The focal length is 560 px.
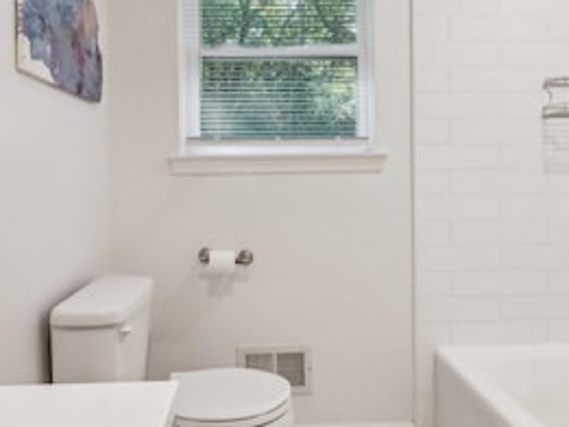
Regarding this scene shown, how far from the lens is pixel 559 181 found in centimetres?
234

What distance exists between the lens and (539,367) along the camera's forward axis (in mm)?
2265

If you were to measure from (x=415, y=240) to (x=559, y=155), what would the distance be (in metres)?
0.68

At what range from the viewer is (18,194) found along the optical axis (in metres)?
1.40

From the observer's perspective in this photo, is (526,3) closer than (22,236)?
No

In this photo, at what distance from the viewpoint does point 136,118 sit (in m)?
2.26

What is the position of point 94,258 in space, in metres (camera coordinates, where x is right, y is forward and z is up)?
(-0.70, 2.06, -0.16)

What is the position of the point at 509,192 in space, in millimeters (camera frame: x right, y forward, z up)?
(916, 2339, 93)

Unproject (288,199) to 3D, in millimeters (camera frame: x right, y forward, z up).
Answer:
(14, 2301, 65)

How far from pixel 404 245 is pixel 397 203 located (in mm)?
173

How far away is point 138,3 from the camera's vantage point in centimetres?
222

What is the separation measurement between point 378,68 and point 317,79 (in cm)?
26

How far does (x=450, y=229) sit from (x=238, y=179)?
35.1 inches

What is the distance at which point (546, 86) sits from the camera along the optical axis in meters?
2.30

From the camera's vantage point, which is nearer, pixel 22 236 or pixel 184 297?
pixel 22 236

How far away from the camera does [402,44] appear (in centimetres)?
228

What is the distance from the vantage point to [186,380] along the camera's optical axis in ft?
6.15

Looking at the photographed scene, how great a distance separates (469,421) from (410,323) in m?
0.45

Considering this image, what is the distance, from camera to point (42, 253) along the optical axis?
1.56 m

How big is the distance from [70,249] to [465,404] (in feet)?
4.81

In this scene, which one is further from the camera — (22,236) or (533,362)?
(533,362)
